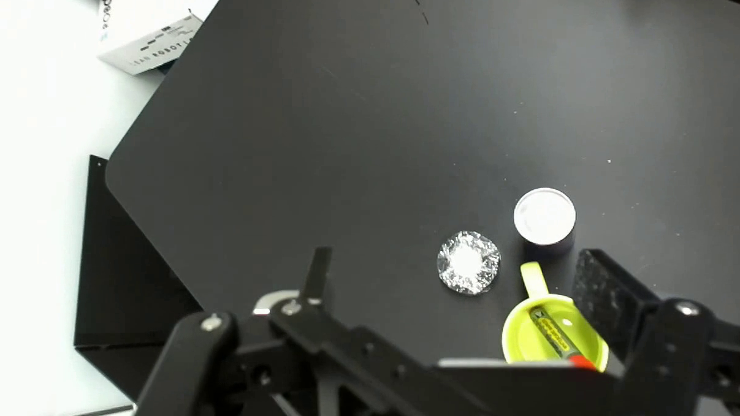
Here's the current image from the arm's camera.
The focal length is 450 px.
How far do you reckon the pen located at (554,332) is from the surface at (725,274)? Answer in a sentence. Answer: Measured in 3D, the distance from the pen located at (554,332) to the surface at (725,274) is 176mm.
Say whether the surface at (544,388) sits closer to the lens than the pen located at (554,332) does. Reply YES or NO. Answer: YES
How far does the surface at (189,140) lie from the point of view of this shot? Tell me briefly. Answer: The depth at the surface at (189,140) is 770mm.
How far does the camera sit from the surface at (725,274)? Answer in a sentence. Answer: From the viewpoint of this photo, the surface at (725,274) is 434mm away.
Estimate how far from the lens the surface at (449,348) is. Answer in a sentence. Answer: The distance between the lens and the surface at (449,348) is 522mm.
